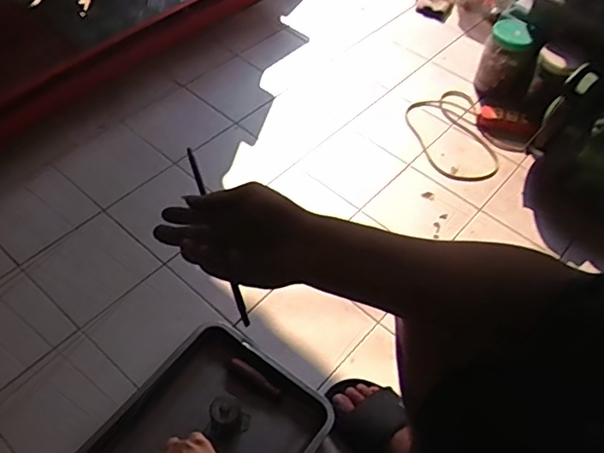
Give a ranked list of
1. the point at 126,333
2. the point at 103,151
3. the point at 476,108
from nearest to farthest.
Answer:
the point at 126,333, the point at 103,151, the point at 476,108

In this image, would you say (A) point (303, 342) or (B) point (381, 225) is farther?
(B) point (381, 225)

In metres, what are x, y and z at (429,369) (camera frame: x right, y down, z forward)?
(0.129, 0.145, 0.554)

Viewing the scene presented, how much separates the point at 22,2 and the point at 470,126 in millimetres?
1138

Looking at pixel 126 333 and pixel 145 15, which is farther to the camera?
pixel 145 15

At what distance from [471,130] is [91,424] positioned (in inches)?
42.58

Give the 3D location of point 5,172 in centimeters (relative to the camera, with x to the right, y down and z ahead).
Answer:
(-63.4, -11.6, 117.2)

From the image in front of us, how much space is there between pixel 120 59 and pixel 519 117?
3.383 ft

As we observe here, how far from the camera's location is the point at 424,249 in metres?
0.486

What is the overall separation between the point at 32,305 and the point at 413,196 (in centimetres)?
82.3

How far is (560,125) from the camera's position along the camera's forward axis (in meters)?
1.201

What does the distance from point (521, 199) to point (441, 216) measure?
0.218m

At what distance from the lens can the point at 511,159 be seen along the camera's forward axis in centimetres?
134.5

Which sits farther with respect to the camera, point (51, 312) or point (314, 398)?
point (51, 312)

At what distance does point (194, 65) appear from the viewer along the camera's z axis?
56.46 inches

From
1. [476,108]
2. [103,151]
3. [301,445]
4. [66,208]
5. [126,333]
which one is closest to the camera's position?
[301,445]

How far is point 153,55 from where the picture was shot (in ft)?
4.608

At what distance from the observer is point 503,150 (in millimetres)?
1372

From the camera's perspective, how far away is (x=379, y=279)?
1.601 feet

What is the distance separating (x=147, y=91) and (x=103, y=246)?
465mm

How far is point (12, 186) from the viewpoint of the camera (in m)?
1.156

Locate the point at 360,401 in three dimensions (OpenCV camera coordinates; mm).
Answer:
(99, 294, 922)

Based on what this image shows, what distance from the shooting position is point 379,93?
1.528m
